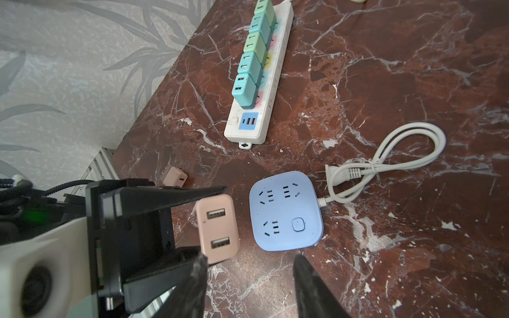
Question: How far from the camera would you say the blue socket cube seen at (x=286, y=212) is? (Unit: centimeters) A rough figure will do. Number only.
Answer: 25

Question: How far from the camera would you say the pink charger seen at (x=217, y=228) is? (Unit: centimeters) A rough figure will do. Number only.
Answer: 12

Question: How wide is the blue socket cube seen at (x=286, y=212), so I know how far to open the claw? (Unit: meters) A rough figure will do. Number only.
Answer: 0.10

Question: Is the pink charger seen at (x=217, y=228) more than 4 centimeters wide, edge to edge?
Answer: Nope.

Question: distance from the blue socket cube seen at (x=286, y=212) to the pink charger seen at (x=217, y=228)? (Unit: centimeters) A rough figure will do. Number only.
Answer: 15

